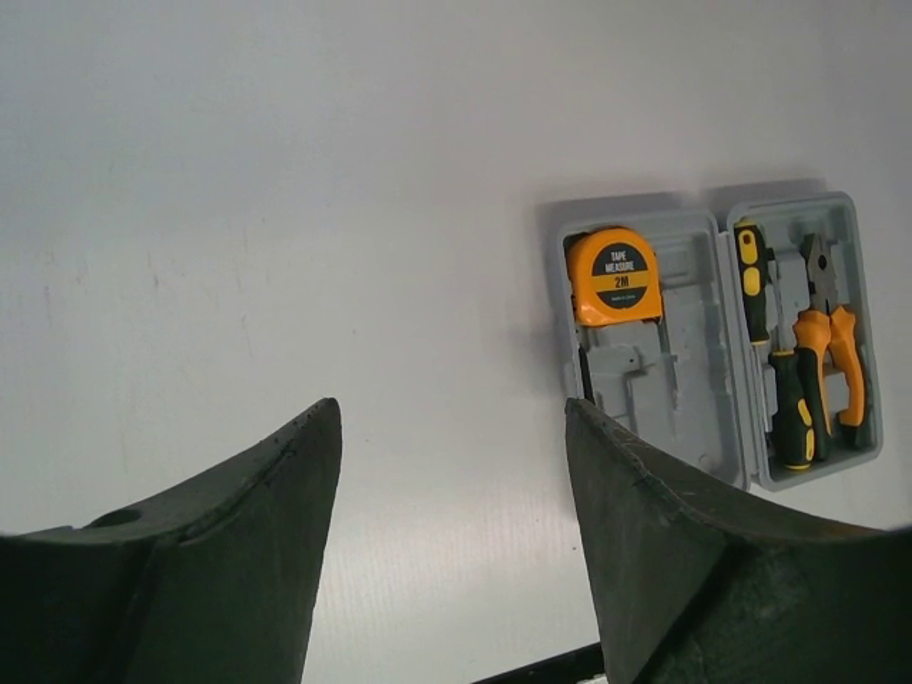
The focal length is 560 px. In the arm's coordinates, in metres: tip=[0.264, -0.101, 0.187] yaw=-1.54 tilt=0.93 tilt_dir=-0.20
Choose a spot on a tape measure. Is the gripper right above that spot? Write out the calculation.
Tape measure: pixel (613, 264)
Going straight down, the gripper lands at: (363, 381)
Offset right in the image ~ 0.148 m
Offset up in the image ~ 0.069 m
Image right, in the arm's axes = (cos(yaw), sin(yaw)) = (cos(-1.54), sin(-1.54)) = (0.031, -1.000)
Image up, in the arm's axes = (-sin(yaw), cos(yaw)) = (1.000, 0.031)
Move = offset right * image right + offset up * image up = 0.148 * (0.031, -1.000) + 0.069 * (1.000, 0.031) = (0.074, -0.146) m
Target = tip + move = (0.264, -0.101) + (0.074, -0.146) = (0.338, -0.247) m
Length of the move = sqrt(0.074**2 + (-0.146)**2) = 0.164 m
Lined up (within 0.02 m)? 0.164 >= 0.02, so no
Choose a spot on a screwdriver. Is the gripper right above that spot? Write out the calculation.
Screwdriver: pixel (793, 428)
Going straight down, the gripper lands at: (363, 381)
Offset right in the image ~ 0.296 m
Offset up in the image ~ -0.037 m
Image right, in the arm's axes = (cos(yaw), sin(yaw)) = (cos(-1.54), sin(-1.54)) = (0.031, -1.000)
Image up, in the arm's axes = (-sin(yaw), cos(yaw)) = (1.000, 0.031)
Move = offset right * image right + offset up * image up = 0.296 * (0.031, -1.000) + (-0.037) * (1.000, 0.031) = (-0.028, -0.297) m
Target = tip + move = (0.264, -0.101) + (-0.028, -0.297) = (0.236, -0.398) m
Length of the move = sqrt((-0.028)**2 + (-0.297)**2) = 0.298 m
Lined up (within 0.02 m)? 0.298 >= 0.02, so no
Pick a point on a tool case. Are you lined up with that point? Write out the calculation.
Tool case: pixel (681, 378)
Going straight down, the gripper lands at: (363, 381)
Offset right in the image ~ 0.209 m
Offset up in the image ~ -0.001 m
Image right, in the arm's axes = (cos(yaw), sin(yaw)) = (cos(-1.54), sin(-1.54)) = (0.031, -1.000)
Image up, in the arm's axes = (-sin(yaw), cos(yaw)) = (1.000, 0.031)
Move = offset right * image right + offset up * image up = 0.209 * (0.031, -1.000) + (-0.001) * (1.000, 0.031) = (0.005, -0.209) m
Target = tip + move = (0.264, -0.101) + (0.005, -0.209) = (0.269, -0.310) m
Length of the move = sqrt(0.005**2 + (-0.209)**2) = 0.209 m
Lined up (within 0.02 m)? 0.209 >= 0.02, so no
